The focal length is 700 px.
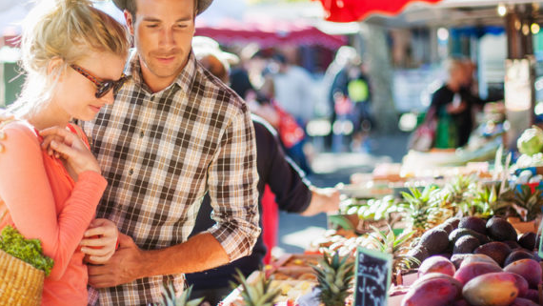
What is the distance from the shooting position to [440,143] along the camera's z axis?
398 inches

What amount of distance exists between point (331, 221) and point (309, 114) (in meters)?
11.1

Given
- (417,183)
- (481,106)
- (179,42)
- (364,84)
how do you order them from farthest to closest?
1. (364,84)
2. (481,106)
3. (417,183)
4. (179,42)

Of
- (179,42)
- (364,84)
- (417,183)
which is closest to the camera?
(179,42)

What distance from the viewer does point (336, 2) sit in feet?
17.9

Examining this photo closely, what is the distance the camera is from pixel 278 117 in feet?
32.2

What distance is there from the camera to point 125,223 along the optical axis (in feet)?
8.82

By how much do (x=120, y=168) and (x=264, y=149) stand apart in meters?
1.39

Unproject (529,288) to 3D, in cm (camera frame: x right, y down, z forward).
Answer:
(93, 49, 249)

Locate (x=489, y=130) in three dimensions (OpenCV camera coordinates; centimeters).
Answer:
(294, -31, 939)

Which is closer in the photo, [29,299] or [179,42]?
[29,299]

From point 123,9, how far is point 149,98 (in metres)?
0.37

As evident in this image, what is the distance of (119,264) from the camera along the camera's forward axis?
246cm

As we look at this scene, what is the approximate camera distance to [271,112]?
934 cm

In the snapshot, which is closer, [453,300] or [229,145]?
[453,300]

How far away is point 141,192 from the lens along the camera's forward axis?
268 centimetres

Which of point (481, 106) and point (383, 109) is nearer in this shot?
point (481, 106)

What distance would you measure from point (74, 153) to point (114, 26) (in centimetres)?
44

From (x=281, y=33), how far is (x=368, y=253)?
1479 cm

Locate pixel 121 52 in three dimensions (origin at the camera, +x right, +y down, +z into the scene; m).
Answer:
(-0.49, -0.32, 2.29)

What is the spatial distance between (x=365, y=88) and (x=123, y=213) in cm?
1442

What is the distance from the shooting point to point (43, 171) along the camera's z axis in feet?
6.69

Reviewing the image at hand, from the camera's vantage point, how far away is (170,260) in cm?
258
